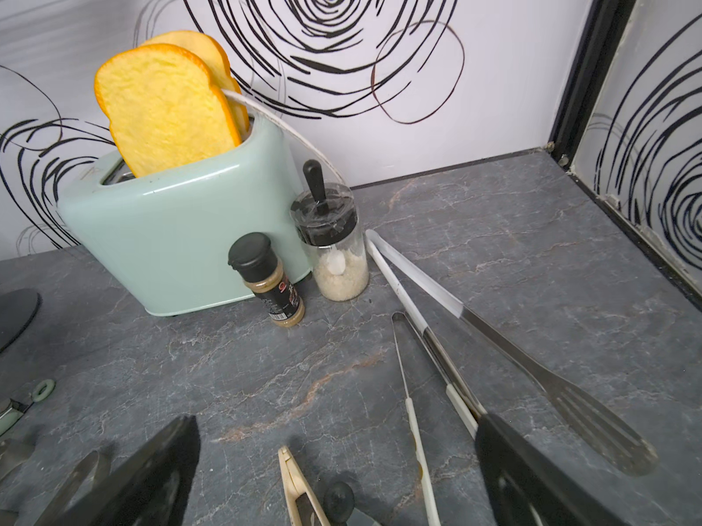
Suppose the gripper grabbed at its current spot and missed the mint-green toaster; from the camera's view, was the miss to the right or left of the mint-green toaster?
Right.

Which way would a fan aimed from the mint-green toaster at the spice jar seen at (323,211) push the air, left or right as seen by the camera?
Right.

